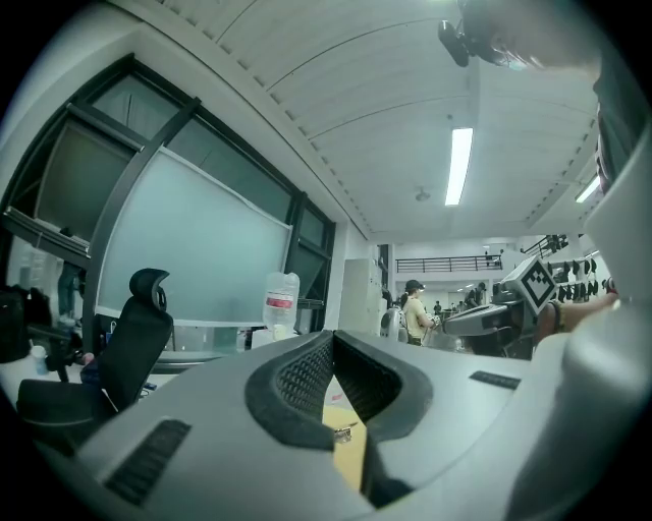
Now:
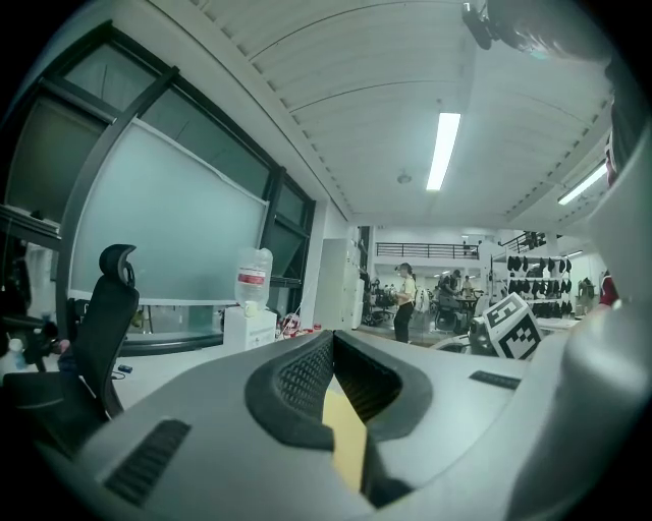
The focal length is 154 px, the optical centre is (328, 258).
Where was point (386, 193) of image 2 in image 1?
[405, 211]
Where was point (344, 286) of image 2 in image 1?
[367, 306]
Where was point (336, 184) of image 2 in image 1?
[355, 205]
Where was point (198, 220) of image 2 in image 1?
[226, 245]
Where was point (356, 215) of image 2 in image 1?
[375, 234]
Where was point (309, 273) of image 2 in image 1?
[331, 294]
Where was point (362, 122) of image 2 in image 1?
[377, 145]
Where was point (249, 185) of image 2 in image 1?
[272, 210]
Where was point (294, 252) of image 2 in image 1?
[317, 274]
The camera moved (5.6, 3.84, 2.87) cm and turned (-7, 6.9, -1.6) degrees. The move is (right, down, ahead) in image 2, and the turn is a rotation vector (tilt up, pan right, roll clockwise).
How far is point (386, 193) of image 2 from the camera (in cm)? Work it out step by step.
In image 1: (405, 211)
Lens distortion: small
With the camera's turn undone = (405, 211) rotated by (7, -6.9, 1.6) degrees = (387, 195)
Parallax in y = 195 - 193 = 2 px, too small to triangulate
Estimated depth: about 267.1 cm
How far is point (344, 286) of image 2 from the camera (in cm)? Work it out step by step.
In image 1: (367, 306)
Lens distortion: small
With the camera's turn undone = (367, 306) rotated by (7, -6.9, 1.6) degrees = (346, 286)
Parallax in x = 346 - 344 = 2 px, too small to triangulate
Estimated depth: about 229.9 cm
